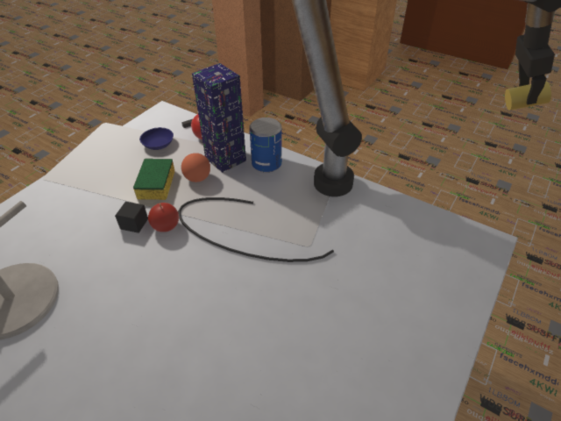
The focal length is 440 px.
depth from camera for the box at (220, 116)
(in cm) Digits only.

94.2

Camera distance of the spot at (164, 224), in cm? Digits only.

87.5

What distance separates the ball at (195, 167) from the box at (220, 116), in cm? Digits only.

12.7

Guess how far the spot at (378, 19) is from the lens. (in cm) Digits only.

232.9

What's the 3D distance the sponge at (154, 179) to the spot at (378, 19), in cm? Digits only.

183.5

